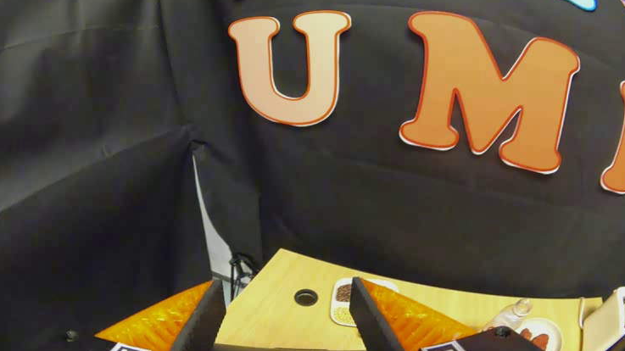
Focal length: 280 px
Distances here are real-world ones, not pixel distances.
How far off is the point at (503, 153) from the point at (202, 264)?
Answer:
127.2 centimeters
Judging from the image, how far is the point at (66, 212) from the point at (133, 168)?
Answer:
25.6 centimeters
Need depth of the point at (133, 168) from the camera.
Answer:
65.9 centimeters
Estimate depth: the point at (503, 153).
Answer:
45.8 centimeters
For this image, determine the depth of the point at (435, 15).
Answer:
40.7 centimeters
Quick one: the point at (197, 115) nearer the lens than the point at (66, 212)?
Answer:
no
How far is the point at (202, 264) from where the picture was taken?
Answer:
115.8 centimeters
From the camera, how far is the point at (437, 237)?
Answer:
62.0 centimeters
